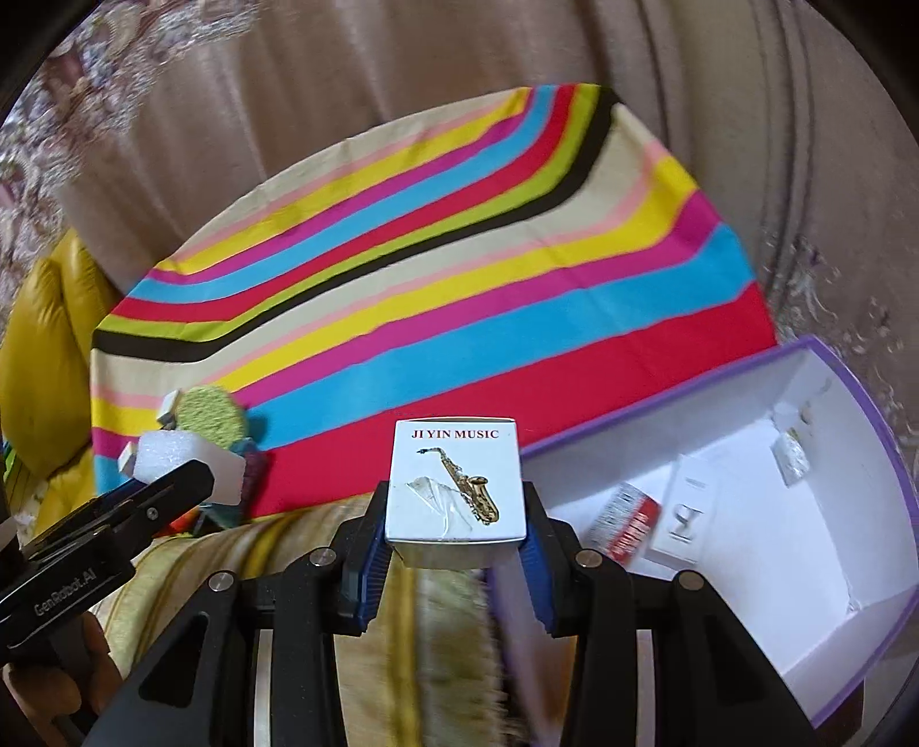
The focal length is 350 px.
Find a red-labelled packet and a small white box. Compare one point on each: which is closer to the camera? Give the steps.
Red-labelled packet: pixel (630, 515), depth ≈ 23.1 cm
Small white box: pixel (454, 504), depth ≈ 9.6 cm
Depths: 9.6 < 23.1
Answer: small white box
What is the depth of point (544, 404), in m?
0.226
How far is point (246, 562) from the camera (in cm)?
15.8
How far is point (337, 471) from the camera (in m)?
0.243
